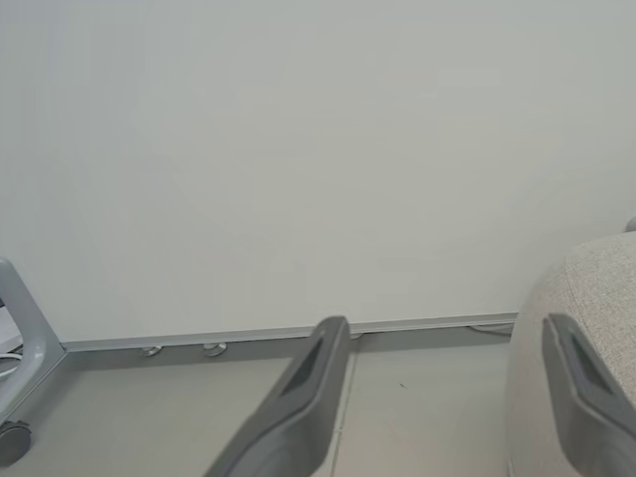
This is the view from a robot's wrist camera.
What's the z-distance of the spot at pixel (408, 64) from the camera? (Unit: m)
0.564 metres

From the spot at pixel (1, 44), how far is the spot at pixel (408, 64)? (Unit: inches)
18.2 inches

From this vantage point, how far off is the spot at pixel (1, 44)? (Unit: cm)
62.4 centimetres

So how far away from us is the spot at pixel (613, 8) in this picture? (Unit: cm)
49.2 centimetres

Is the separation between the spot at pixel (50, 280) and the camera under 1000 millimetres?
Yes

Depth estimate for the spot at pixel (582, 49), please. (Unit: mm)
520 millimetres

